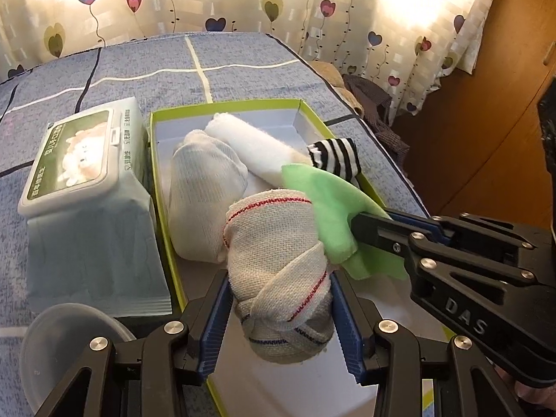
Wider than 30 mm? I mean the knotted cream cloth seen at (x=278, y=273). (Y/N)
Y
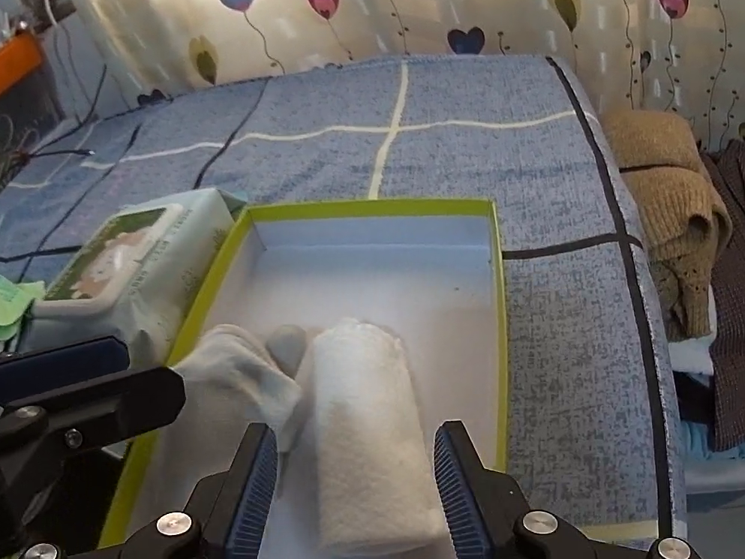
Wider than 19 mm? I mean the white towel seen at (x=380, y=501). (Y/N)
Y
